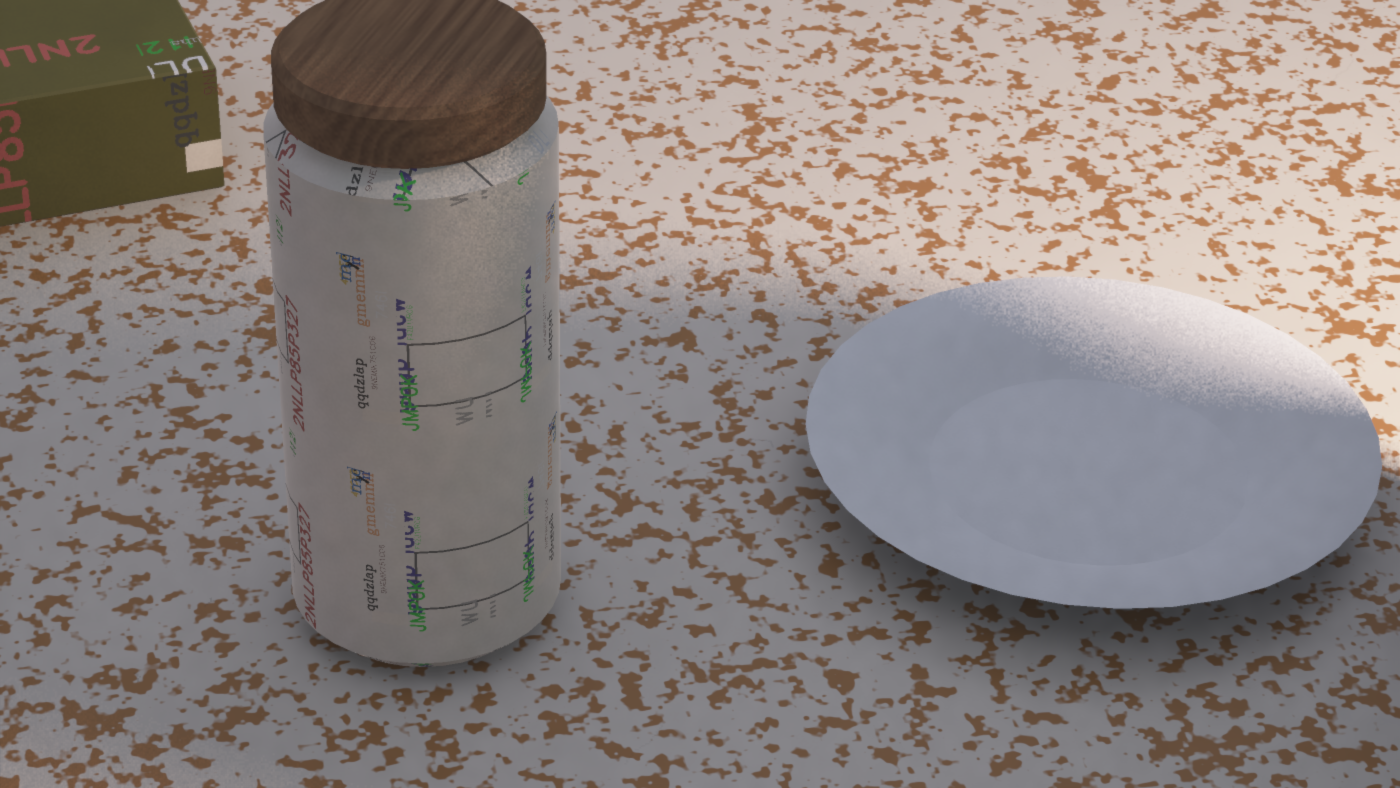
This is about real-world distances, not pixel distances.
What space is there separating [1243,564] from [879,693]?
97 mm

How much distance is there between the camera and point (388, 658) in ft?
2.545

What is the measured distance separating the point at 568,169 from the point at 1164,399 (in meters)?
0.202

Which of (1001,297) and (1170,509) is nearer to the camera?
(1170,509)

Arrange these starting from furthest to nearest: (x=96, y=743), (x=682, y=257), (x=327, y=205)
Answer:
(x=682, y=257)
(x=96, y=743)
(x=327, y=205)

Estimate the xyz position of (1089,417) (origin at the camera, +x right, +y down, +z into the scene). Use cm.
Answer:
(10.2, 0.6, 86.8)

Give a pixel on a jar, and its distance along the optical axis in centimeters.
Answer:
(417, 323), 72.2 centimeters

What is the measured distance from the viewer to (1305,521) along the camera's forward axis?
81.7 centimetres

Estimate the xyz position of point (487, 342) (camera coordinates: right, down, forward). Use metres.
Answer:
(-0.047, -0.011, 0.730)

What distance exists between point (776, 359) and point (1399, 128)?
9.16 inches

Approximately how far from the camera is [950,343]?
88.2 cm

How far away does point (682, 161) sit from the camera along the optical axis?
38.59 inches

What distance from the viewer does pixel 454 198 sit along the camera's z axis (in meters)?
0.706

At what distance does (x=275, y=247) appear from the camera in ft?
2.407

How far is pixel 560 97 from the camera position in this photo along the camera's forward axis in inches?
39.78

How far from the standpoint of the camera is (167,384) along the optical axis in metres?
0.879

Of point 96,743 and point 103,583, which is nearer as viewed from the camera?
point 96,743

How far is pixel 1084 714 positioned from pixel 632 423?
0.158 metres
